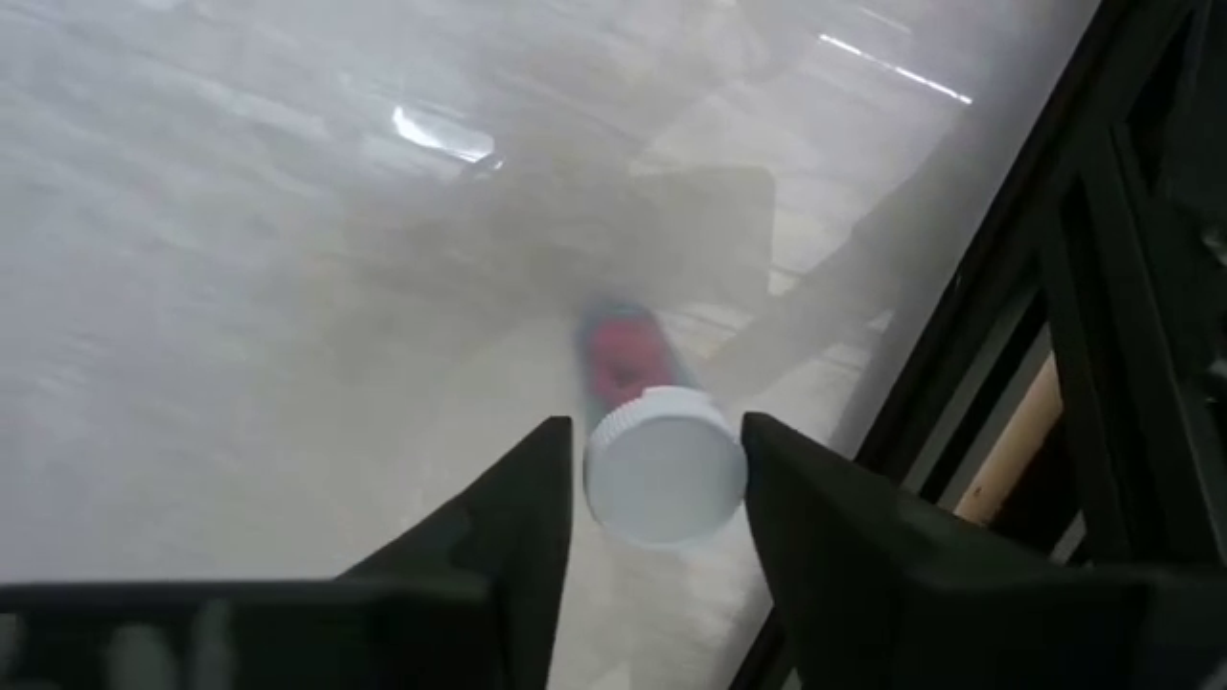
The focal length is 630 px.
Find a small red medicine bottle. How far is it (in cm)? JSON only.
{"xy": [618, 353], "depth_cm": 16.0}
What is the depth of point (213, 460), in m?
0.17
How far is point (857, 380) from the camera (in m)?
0.16
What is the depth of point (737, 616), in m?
0.19
